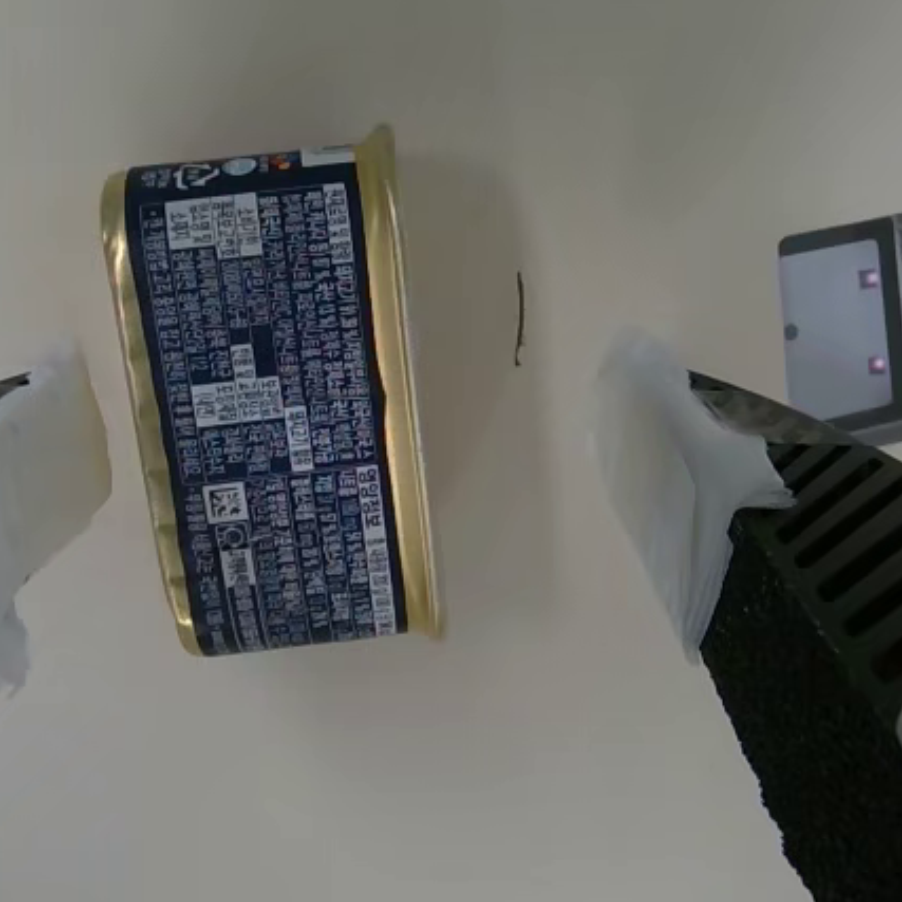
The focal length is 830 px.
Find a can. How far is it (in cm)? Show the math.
Position in the image: (256, 267)
Opposite edges: (244, 156), (293, 645)
Apparent size = √((293 − 244)² + (645 − 156)²) = 491 px
True size ≈ 8.9 cm
Depth = focal length × true size ÷ apparent size = 830 × 8.9 ÷ 491 = 15.0 cm
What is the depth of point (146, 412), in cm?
14.3
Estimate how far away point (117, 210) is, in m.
0.138
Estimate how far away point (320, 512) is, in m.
0.147
